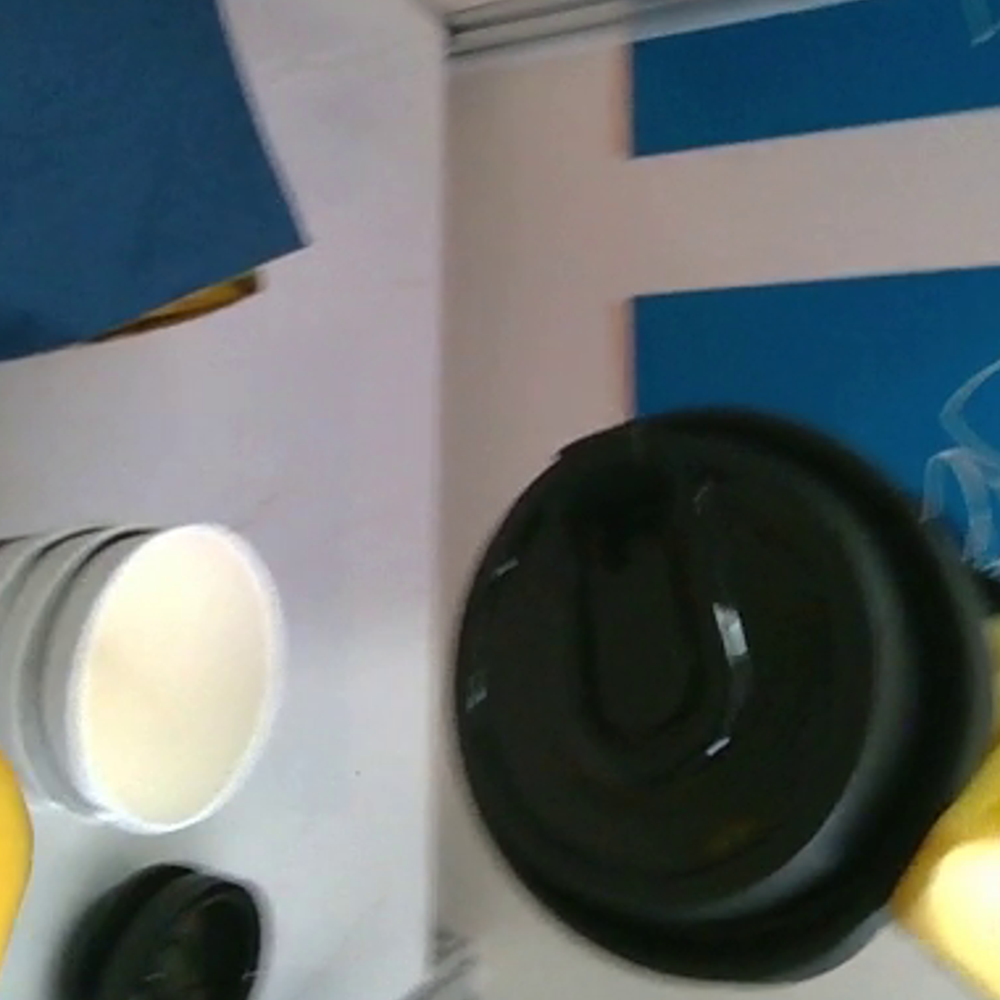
- What's the camera's distance to the black lid at (722, 664)? (Unit: centimetres) A rough figure will do.
- 15 centimeters
- Check whether the black lid at (722, 664) measures more than 14 centimeters from side to side. Reply YES or NO.
- NO
